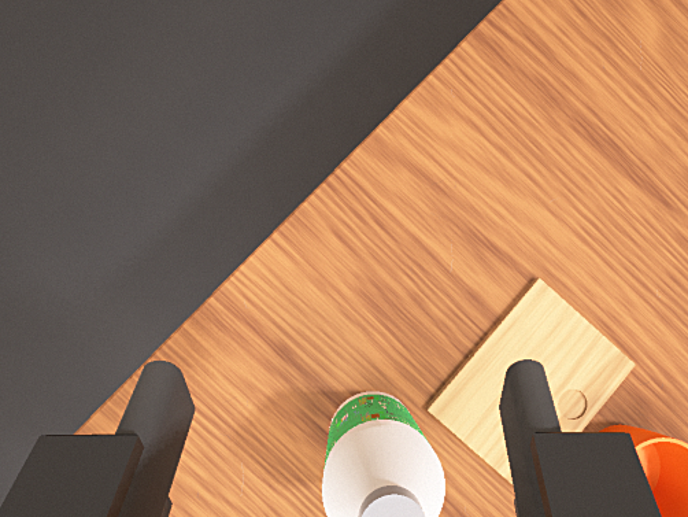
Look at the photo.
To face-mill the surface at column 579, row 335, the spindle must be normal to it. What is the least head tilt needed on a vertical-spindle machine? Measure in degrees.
0 deg

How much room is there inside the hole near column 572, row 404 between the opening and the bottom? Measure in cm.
0.4 centimetres

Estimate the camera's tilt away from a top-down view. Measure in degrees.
5 deg

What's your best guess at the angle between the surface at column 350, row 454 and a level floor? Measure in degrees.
62 deg

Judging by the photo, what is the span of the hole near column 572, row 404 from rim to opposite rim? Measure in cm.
2.3 centimetres

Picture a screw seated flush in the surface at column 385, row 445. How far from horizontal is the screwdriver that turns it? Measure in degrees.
28 deg

